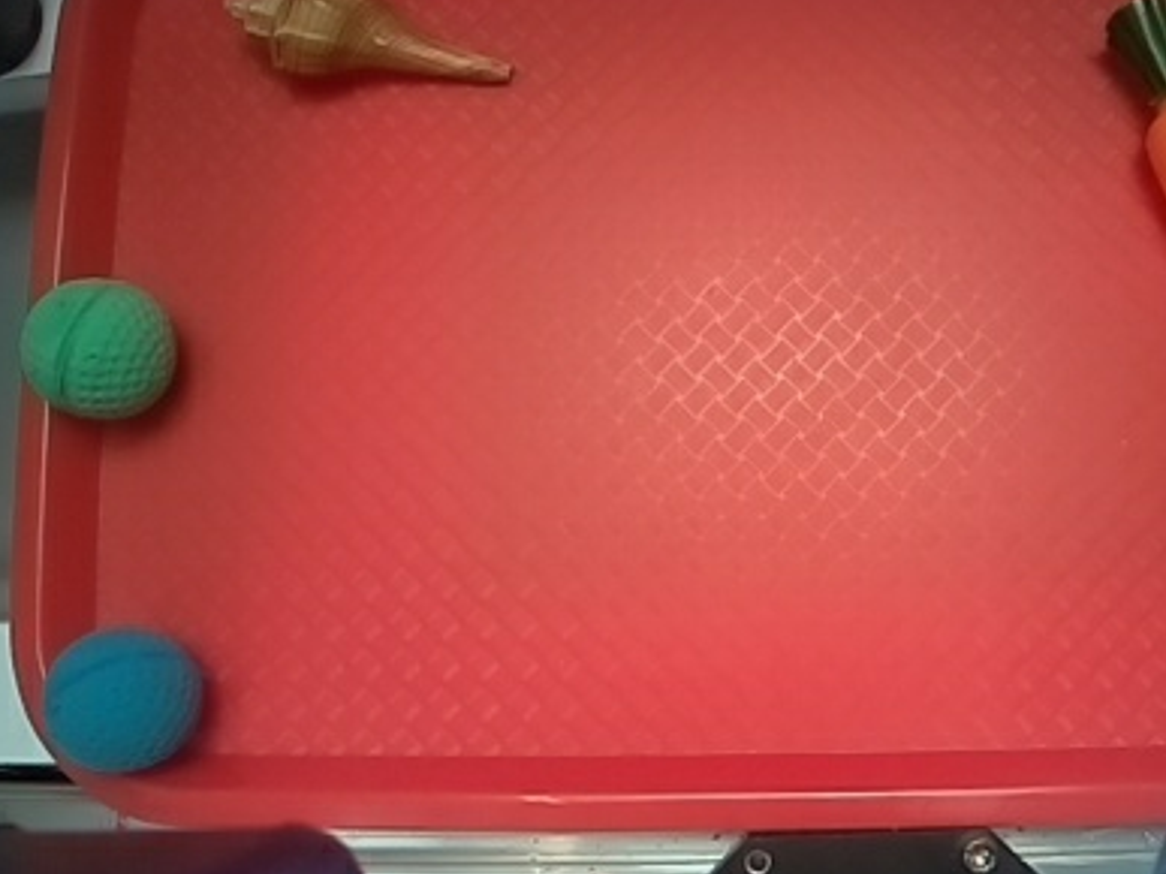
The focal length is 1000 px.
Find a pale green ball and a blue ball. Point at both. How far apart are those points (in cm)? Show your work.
Pale green ball: pixel (97, 351), depth ≈ 29.2 cm
Blue ball: pixel (122, 697), depth ≈ 28.1 cm
Offset across the image ≈ 10.4 cm
Depth offset = 29.2 - 28.1 = 1.1 cm
Total distance = sqrt(offset across the image^2 + depth offset^2) = sqrt(10.4^2 + 1.1^2) = 10.5 cm
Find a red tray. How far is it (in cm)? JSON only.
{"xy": [751, 393], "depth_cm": 31.3}
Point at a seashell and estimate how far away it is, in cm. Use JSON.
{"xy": [357, 37], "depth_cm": 31.5}
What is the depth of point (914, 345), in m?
0.313
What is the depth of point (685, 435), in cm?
31.2
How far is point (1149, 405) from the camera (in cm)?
31.0
